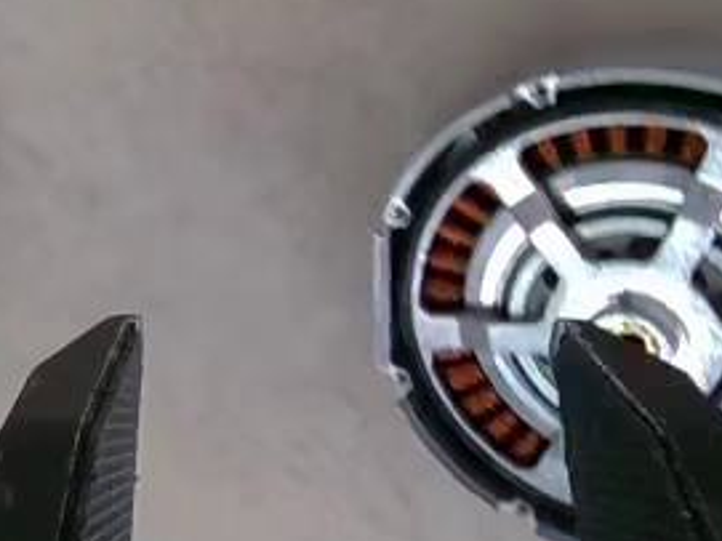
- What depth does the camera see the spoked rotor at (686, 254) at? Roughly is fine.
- approx. 17 centimeters
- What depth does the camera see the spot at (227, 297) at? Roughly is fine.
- approx. 25 centimeters
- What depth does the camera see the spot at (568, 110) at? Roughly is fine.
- approx. 17 centimeters
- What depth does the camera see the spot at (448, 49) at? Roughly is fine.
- approx. 21 centimeters
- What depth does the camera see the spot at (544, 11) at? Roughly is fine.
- approx. 20 centimeters
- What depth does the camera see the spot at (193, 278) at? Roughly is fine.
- approx. 25 centimeters
